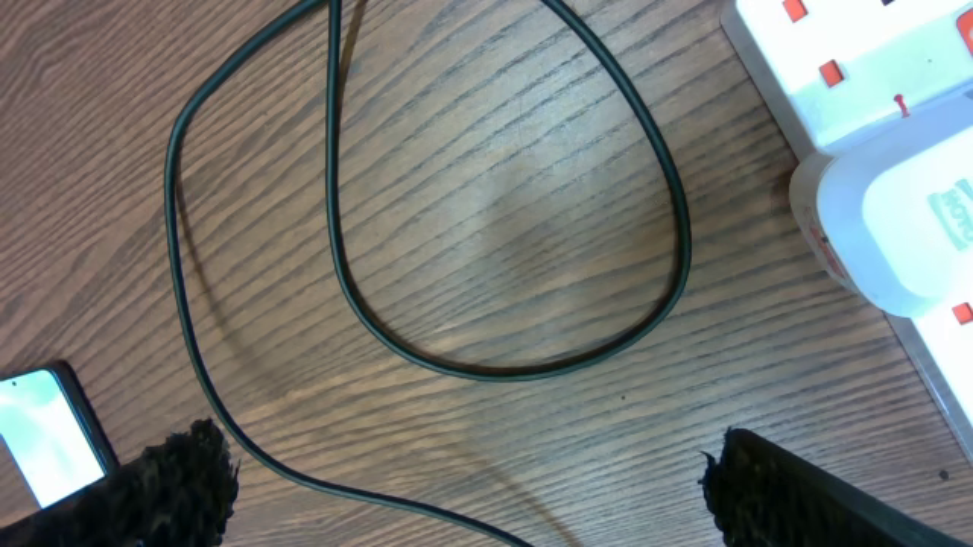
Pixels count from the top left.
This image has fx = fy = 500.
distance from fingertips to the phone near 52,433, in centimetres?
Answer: Something like 34.1 centimetres.
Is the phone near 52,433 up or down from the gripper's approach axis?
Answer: Move down.
